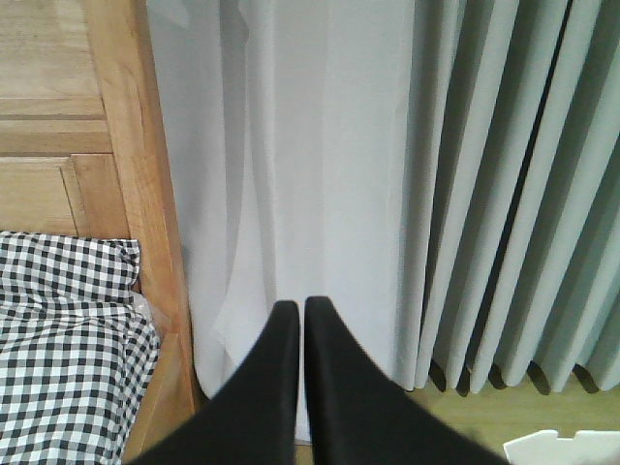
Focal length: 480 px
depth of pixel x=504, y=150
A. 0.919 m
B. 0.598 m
A

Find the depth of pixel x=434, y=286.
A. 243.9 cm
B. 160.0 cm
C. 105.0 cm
C

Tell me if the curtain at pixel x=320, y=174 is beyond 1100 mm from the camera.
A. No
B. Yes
A

